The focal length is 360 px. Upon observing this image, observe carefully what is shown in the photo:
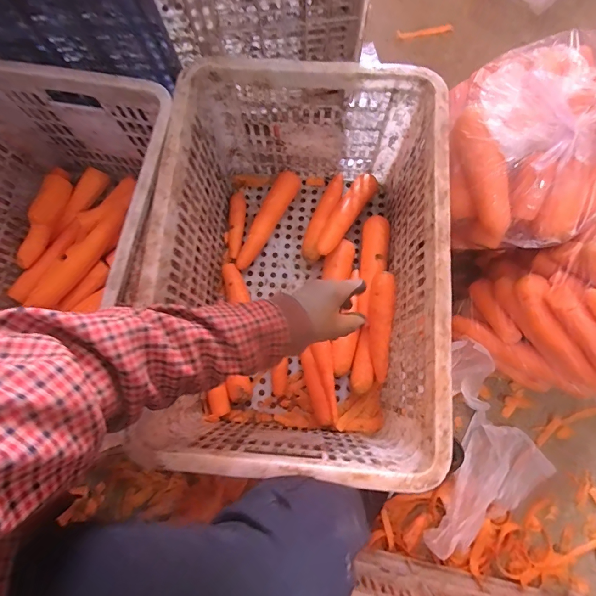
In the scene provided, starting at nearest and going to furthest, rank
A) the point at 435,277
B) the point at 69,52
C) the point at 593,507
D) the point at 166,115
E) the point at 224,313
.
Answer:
the point at 224,313 → the point at 435,277 → the point at 166,115 → the point at 69,52 → the point at 593,507

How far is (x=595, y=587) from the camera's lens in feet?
1.95

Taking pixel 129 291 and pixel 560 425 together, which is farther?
pixel 560 425

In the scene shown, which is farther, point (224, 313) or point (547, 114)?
point (547, 114)

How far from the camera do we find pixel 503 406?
0.65 metres

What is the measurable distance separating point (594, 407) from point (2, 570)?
2.776 ft

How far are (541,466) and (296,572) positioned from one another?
1.846 ft

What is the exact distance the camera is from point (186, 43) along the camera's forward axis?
22.58 inches

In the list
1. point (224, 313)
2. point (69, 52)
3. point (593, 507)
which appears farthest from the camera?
point (593, 507)

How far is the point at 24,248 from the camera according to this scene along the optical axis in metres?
0.65

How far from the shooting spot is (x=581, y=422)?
651 mm

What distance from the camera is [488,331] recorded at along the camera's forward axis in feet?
1.89

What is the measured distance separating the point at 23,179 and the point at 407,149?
668 millimetres

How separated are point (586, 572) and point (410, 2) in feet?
3.83

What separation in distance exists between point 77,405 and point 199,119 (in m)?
0.44

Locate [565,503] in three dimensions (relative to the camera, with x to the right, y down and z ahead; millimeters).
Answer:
(456, 350, 619)

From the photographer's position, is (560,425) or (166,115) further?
(560,425)

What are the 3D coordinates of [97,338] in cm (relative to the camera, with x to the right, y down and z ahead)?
(-15.6, 3.2, 28.2)

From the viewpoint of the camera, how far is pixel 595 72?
424 millimetres

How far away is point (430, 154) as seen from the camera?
0.47 meters

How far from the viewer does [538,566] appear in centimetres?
59.9

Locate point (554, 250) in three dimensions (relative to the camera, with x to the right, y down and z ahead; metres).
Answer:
(0.349, -0.064, 0.493)

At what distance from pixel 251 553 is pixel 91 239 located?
579 mm
